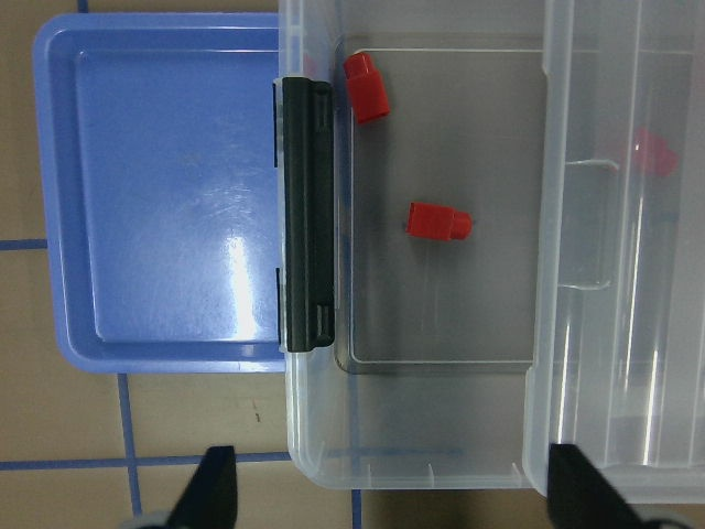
Operator: Check: the surface at (63, 184) nearer than 30 inches to camera?
Robot: yes
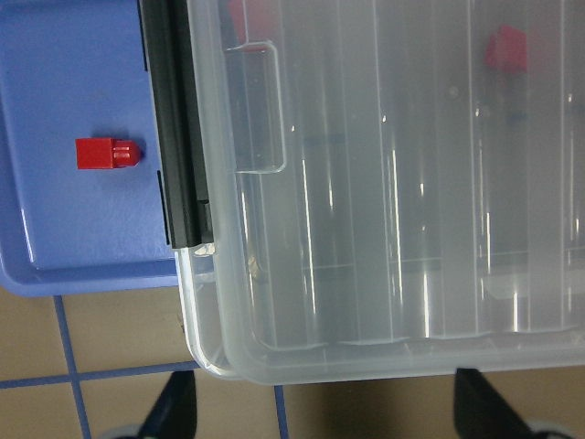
Operator: Check: the surface at (16, 56) nearer than 40 inches to camera?
Robot: yes
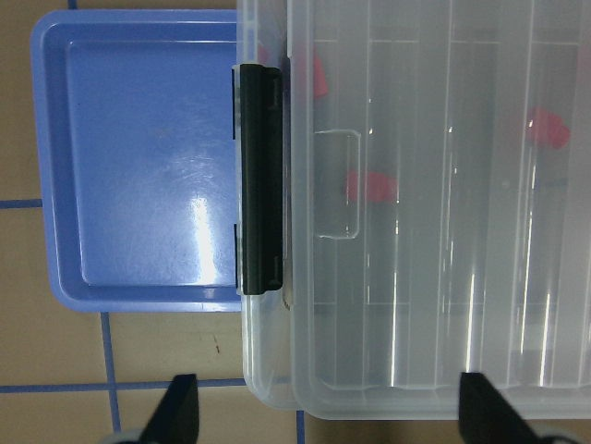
Operator: Check: the surface at (47, 116) nearer than 30 inches to camera?
Robot: yes
